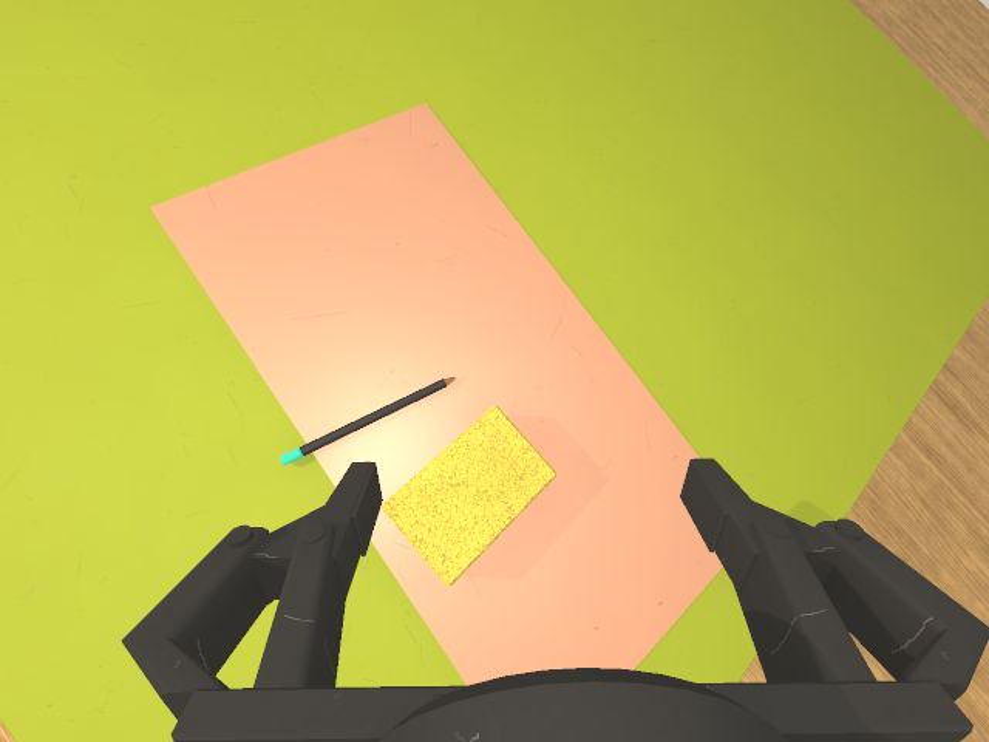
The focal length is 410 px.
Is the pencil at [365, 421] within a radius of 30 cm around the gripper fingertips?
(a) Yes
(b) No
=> (a)
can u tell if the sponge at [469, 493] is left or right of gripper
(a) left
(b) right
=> (a)
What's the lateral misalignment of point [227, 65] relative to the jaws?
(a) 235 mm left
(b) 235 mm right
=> (a)
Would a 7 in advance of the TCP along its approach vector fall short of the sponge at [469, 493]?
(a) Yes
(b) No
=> (b)
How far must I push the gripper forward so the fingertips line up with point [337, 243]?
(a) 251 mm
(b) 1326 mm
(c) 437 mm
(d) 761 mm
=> (a)
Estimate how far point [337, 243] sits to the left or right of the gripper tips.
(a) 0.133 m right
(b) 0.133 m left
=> (b)
